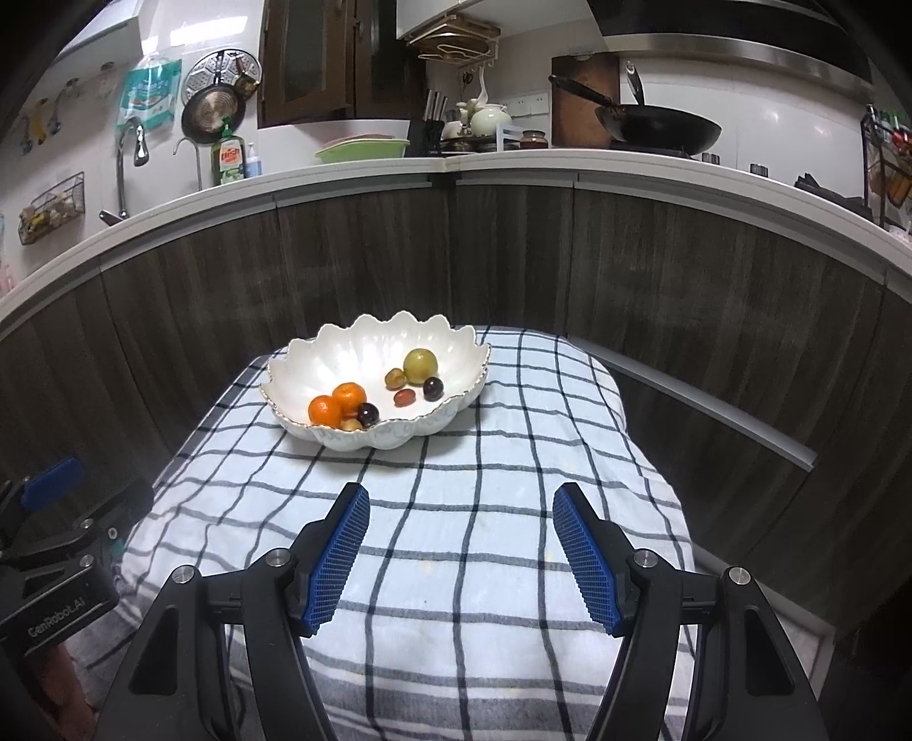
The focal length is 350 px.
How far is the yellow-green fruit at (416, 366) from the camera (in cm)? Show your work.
Actual span ≈ 4.5 cm
Opposite edges: (405, 374), (434, 355)
Span in pixels = √((434 - 405)² + (374 - 355)²) = 35 px
Distance from the camera = focal length × actual span / span in pixels = 350 × 4.5 / 35 = 45.0 cm
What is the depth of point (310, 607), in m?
0.06
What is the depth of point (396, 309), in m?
0.87
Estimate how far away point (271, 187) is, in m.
0.52
